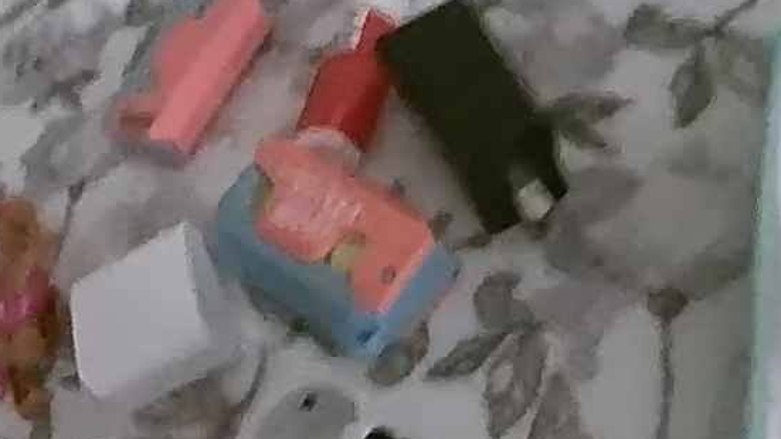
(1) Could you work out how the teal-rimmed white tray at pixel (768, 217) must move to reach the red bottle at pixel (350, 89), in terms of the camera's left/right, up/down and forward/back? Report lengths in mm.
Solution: left: 96, up: 47, forward: 74
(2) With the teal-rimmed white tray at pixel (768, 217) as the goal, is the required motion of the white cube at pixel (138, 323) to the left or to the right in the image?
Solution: right
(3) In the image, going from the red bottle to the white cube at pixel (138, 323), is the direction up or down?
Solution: down
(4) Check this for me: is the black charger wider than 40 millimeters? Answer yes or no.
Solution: No.
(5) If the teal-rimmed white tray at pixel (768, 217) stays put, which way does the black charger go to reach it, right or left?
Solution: right
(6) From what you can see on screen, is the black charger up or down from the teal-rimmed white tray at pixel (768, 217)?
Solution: up
